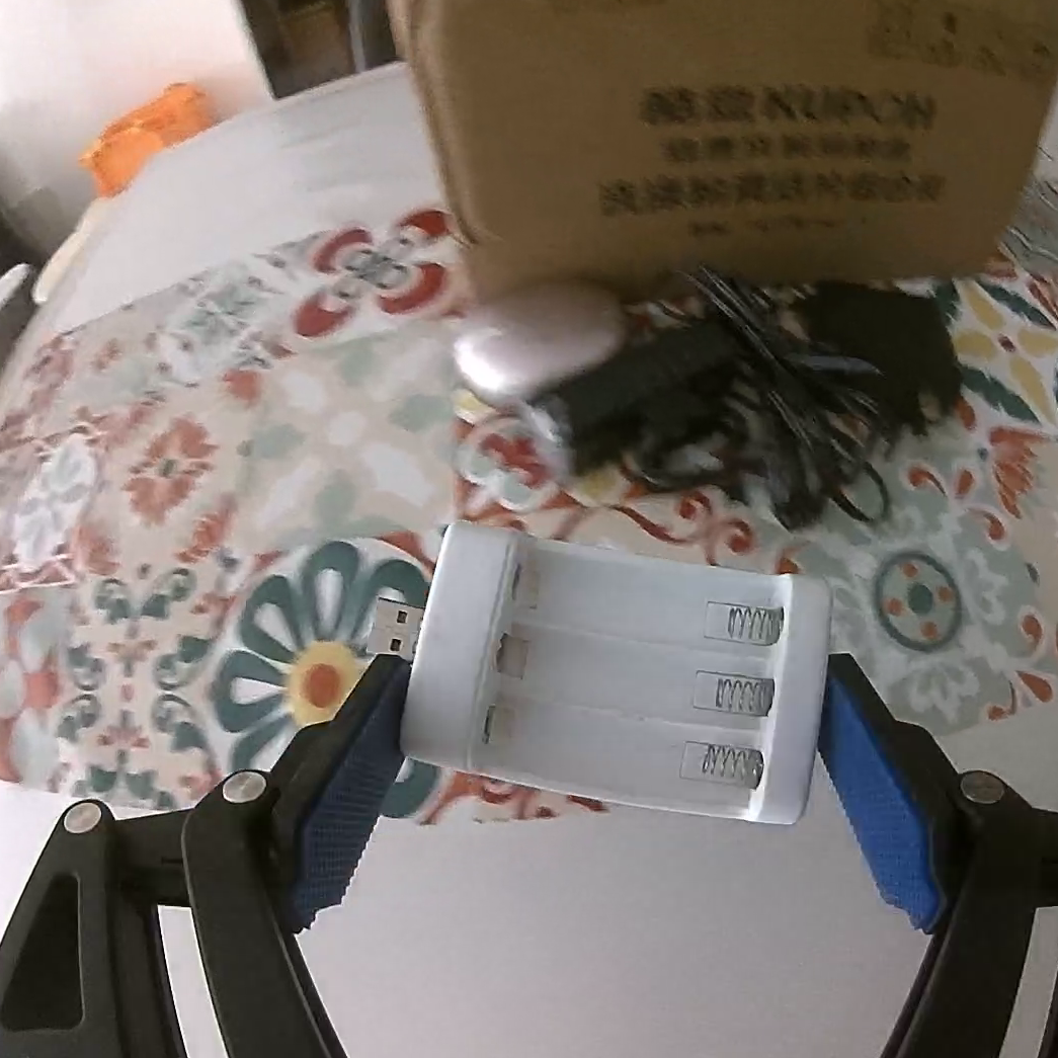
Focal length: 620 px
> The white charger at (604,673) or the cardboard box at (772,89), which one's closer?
The white charger is the nearer one.
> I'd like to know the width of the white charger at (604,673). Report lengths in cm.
Roughly 4.5 cm.
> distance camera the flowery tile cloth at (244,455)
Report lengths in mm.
Looks like 219 mm.
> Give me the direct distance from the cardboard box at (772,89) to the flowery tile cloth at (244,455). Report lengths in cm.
About 23.4 cm.
